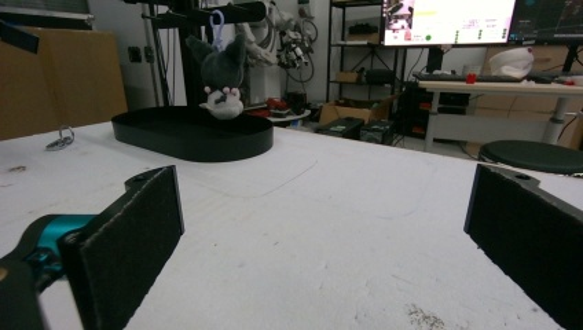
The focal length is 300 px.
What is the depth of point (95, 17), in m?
2.352
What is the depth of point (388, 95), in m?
3.042
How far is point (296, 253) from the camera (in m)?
0.214
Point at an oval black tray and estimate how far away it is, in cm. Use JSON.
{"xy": [217, 140], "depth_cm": 37.9}
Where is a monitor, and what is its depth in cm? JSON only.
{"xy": [424, 22], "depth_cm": 152.1}
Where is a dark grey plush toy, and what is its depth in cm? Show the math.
Position in the image: (222, 63)
Endpoints: (215, 49), (217, 118)
Span in pixels = √((217 − 215)² + (118 − 49)²) = 69 px
Real span ≈ 10.7 cm
Distance from the camera = focal length × real span ÷ span in pixels = 300 × 10.7 ÷ 69 = 46.5 cm
